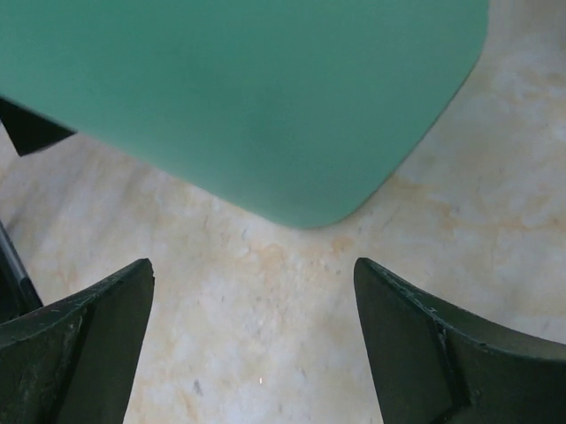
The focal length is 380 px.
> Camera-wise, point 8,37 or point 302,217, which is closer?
Point 8,37
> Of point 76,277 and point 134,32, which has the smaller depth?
Point 134,32
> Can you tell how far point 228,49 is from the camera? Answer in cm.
About 12.1 centimeters
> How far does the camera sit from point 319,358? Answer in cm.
About 21.6 centimeters
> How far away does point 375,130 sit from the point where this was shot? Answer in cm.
About 19.2 centimeters
